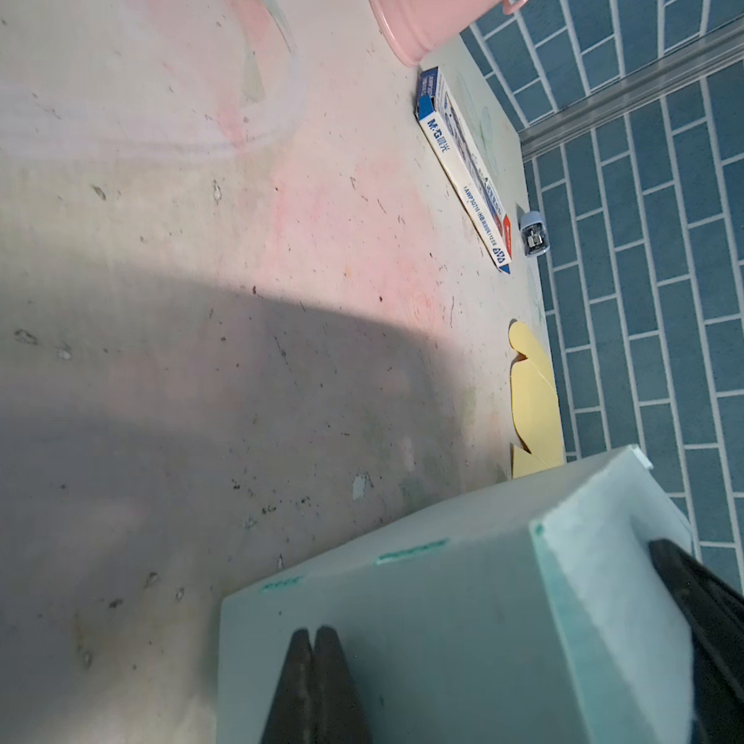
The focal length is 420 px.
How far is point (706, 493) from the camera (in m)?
0.580
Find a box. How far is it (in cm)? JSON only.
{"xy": [440, 117], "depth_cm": 32.2}
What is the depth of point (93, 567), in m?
0.112
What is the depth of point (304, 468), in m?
0.179
